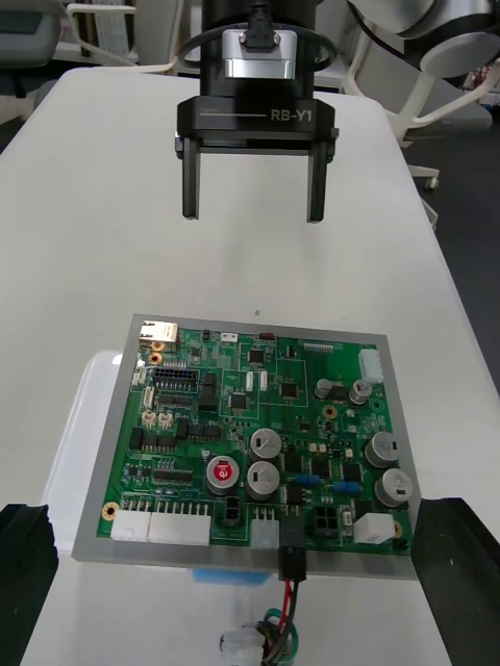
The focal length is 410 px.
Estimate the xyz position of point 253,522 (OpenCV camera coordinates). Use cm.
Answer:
(0.4, 10.1, 21.3)

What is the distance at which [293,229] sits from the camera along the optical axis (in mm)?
631

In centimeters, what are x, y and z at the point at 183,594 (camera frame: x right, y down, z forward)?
(-5.1, 21.6, 33.1)

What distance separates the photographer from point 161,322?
0.285m

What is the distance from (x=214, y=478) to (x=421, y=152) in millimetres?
2843

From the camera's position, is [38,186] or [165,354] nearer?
[165,354]

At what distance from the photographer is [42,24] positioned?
1789mm

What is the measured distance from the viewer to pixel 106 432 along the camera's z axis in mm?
247

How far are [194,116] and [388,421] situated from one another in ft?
0.825

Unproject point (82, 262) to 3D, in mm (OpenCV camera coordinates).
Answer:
(-222, -93, 553)

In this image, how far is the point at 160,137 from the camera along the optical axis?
2.519 ft

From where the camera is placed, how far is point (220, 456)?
0.243m

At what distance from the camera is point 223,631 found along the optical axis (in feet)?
1.042

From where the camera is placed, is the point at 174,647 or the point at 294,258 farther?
the point at 294,258

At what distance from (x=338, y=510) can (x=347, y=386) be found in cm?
8.3

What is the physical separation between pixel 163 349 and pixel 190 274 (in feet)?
0.947

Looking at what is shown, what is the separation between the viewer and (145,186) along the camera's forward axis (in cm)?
66.9

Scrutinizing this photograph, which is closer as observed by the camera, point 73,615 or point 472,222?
point 73,615

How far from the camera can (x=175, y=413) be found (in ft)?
0.844

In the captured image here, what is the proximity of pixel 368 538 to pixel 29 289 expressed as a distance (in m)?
0.483

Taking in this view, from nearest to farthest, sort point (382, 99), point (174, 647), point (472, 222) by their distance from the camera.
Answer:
1. point (174, 647)
2. point (382, 99)
3. point (472, 222)

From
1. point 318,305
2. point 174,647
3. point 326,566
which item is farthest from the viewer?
point 318,305

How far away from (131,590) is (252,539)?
0.616ft
